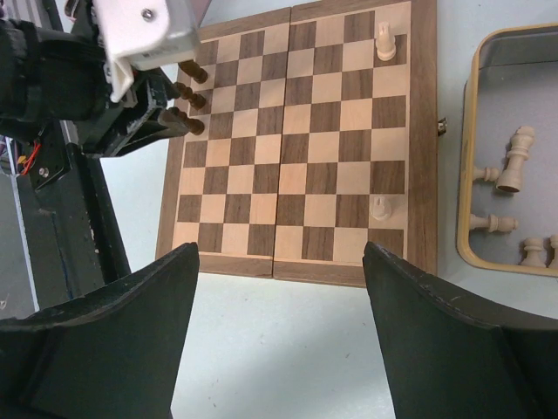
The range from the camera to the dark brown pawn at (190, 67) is 0.365 m.
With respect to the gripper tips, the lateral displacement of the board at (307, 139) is 0.025 m right.
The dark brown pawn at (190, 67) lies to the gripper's left.
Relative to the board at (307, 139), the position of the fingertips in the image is lower.
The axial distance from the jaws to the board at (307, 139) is 0.182 m.
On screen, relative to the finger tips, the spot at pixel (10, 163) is higher.
